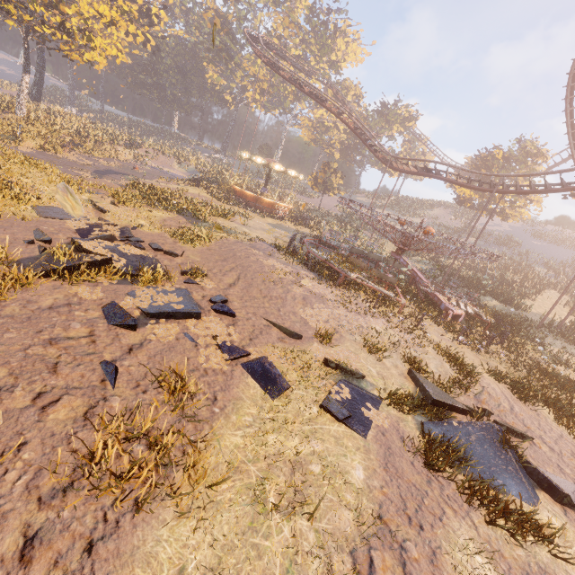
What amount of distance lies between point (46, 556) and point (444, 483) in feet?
19.9

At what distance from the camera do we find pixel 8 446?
3578mm

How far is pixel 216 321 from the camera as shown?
7.95m

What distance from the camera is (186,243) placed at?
1266cm

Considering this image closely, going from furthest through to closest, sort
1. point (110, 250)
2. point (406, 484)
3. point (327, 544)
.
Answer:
point (110, 250)
point (406, 484)
point (327, 544)

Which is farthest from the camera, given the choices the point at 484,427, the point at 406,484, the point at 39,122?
the point at 39,122

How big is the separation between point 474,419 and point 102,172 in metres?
27.8

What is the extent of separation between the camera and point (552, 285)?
3372 cm

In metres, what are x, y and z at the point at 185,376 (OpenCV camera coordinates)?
(-1.90, 1.67, 5.37)

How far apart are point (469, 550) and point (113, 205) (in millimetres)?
16438

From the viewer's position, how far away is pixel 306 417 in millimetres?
5812

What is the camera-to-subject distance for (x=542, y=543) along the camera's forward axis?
16.4 ft

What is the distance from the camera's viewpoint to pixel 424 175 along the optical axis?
2639cm

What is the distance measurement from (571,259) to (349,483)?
65107 mm

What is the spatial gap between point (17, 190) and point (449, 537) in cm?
1585

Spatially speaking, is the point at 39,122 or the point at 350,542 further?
the point at 39,122

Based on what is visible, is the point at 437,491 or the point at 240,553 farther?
the point at 437,491

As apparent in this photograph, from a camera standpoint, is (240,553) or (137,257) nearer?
(240,553)

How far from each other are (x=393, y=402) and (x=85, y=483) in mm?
6066

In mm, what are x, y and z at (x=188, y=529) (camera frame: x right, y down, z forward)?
(-1201, 2930, 3479)

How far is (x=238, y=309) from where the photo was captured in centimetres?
903

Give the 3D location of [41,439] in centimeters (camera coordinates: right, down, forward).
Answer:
(-323, 200, 378)

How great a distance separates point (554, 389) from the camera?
36.1 feet
